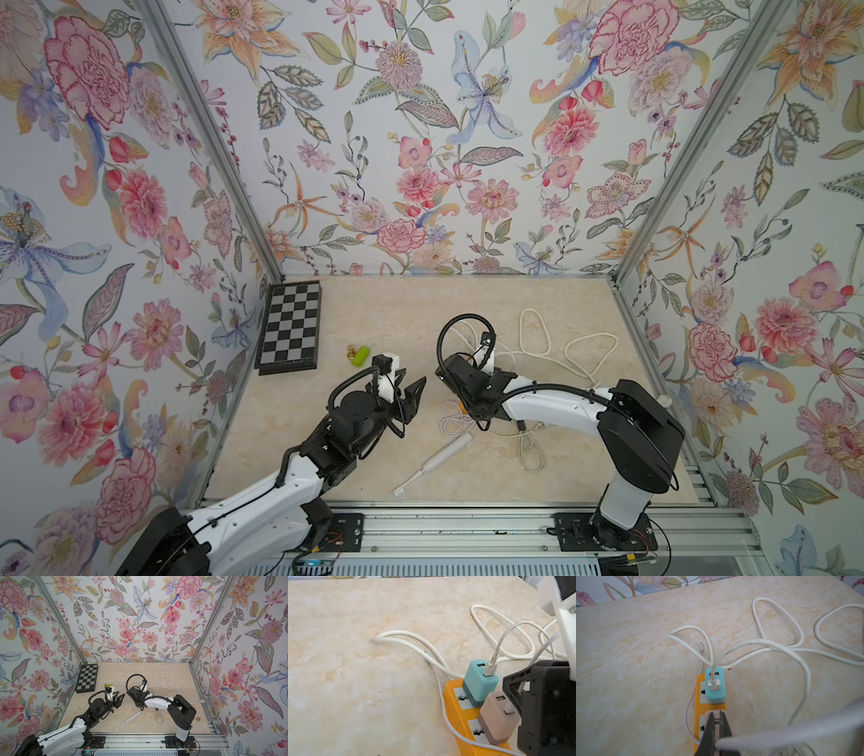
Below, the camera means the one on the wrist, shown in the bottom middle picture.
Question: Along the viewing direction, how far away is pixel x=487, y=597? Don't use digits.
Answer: Six hundred thirty-two millimetres

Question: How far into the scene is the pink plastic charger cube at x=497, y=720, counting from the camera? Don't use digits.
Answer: Two hundred seventy-three millimetres

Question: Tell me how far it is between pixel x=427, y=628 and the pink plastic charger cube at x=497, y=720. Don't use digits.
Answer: Two hundred fifty-seven millimetres

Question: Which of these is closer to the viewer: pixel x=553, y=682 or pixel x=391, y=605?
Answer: Pixel x=553, y=682

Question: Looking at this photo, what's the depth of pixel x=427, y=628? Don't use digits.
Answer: Four hundred eighty-two millimetres

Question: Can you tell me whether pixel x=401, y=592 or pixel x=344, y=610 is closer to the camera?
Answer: Pixel x=344, y=610

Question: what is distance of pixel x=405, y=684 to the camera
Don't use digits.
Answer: Three hundred seventy-five millimetres

